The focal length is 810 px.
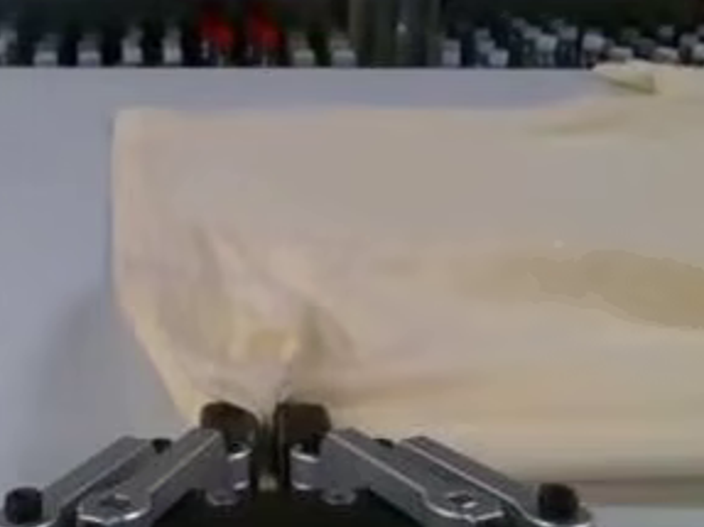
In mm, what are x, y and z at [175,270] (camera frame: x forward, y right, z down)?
(317, -71, 3)

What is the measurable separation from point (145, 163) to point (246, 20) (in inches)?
43.66

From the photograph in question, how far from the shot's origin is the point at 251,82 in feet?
1.70

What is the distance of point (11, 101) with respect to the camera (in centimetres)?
45.9

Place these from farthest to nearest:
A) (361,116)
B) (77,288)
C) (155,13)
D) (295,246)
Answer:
(155,13), (361,116), (295,246), (77,288)

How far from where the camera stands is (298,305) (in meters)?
0.30

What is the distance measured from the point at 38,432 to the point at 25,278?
0.09 metres

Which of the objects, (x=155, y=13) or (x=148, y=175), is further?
(x=155, y=13)

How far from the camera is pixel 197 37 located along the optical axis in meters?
1.40

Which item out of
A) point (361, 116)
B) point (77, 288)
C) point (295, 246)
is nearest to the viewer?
point (77, 288)

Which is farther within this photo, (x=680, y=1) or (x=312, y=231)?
(x=680, y=1)

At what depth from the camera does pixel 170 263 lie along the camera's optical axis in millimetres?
322

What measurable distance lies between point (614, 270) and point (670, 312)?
0.03 meters

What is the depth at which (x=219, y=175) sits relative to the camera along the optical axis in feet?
1.29

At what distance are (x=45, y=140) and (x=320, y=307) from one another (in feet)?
0.67

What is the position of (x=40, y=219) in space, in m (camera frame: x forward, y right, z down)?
(0.339, -0.137, -0.019)

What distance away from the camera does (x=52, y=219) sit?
0.34m

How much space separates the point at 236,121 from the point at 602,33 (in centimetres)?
131.7

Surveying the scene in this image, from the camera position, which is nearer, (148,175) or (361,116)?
(148,175)

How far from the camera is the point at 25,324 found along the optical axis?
27.5cm

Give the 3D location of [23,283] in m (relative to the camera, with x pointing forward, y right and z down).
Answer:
(0.297, -0.127, 0.008)

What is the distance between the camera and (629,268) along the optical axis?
0.36 m

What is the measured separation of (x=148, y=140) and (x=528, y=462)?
0.25 m
